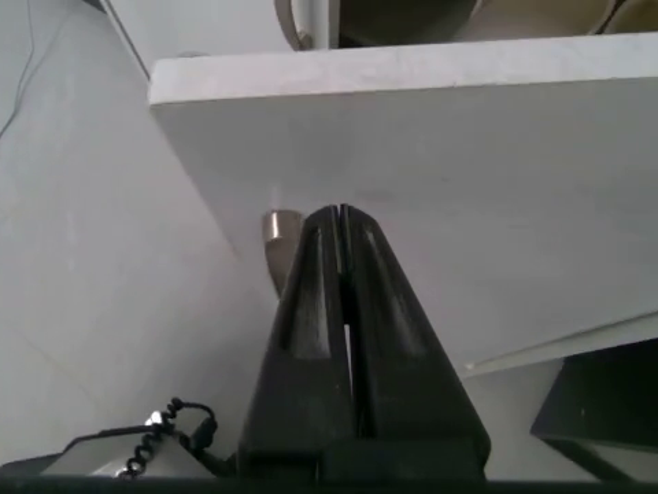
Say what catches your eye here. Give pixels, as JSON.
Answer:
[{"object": "handle", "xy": [280, 233]}]

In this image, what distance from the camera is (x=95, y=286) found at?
3.221ft

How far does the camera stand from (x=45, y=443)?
34.14 inches

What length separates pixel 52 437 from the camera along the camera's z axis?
34.29 inches

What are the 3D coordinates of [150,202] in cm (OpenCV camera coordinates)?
(-42.5, -10.6, 104.2)

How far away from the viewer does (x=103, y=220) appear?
1032 mm

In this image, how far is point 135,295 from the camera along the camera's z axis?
974mm

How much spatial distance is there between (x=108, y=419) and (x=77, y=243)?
1.329ft

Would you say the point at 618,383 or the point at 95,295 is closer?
the point at 618,383

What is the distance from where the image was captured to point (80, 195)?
105.2 centimetres

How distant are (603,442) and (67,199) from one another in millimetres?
1155

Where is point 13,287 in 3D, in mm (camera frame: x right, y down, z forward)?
(-723, 92, 985)

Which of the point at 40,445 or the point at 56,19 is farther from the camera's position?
the point at 56,19

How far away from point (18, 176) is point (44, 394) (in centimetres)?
54.5

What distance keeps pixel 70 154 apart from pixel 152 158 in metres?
0.215

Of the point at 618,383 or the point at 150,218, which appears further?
the point at 150,218

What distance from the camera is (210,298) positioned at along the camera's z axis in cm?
97.1

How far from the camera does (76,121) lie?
3.649ft
